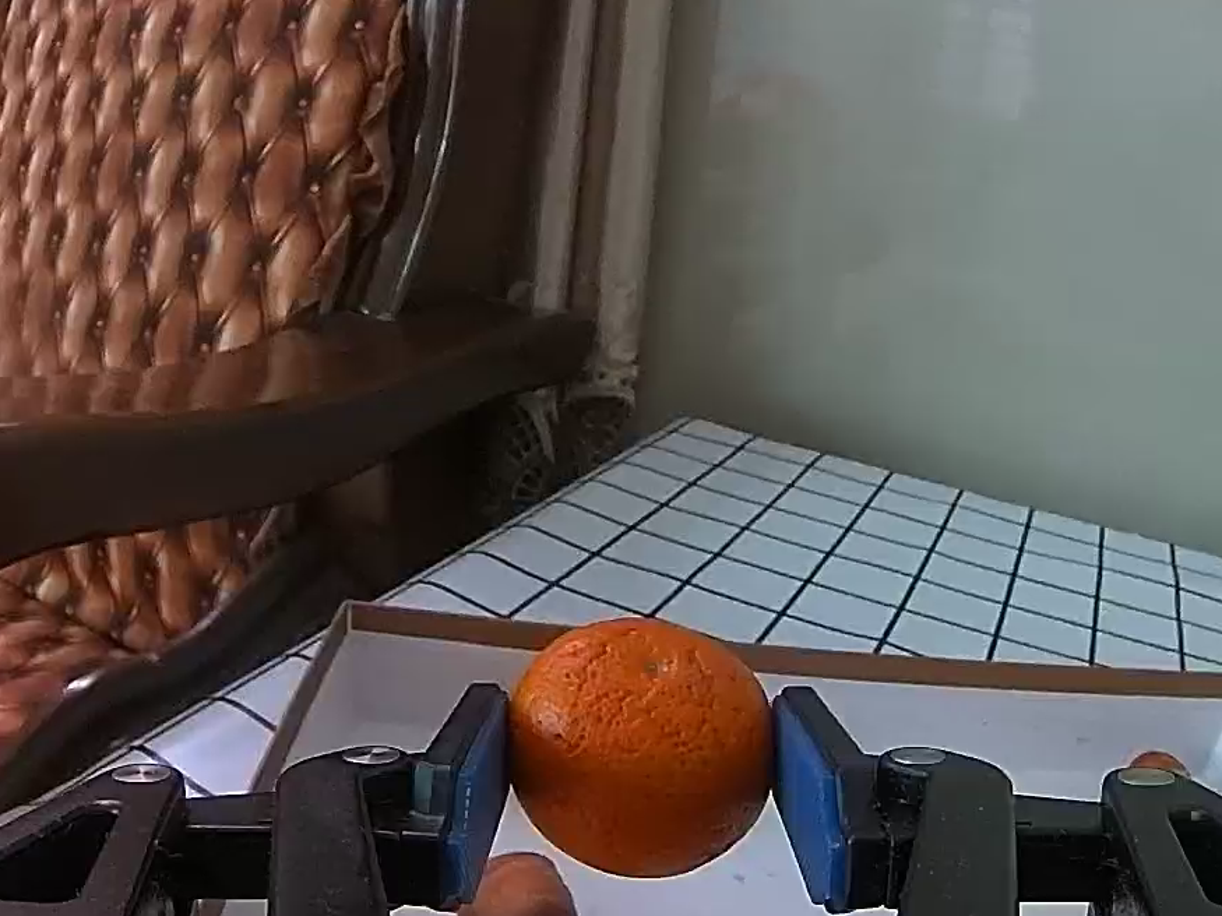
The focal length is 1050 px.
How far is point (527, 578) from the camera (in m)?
0.459
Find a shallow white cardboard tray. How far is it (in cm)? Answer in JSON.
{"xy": [391, 669], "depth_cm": 32.5}
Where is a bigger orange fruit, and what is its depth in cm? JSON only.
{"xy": [640, 726], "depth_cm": 12.8}
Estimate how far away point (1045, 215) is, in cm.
61.6
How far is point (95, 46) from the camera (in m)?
0.668
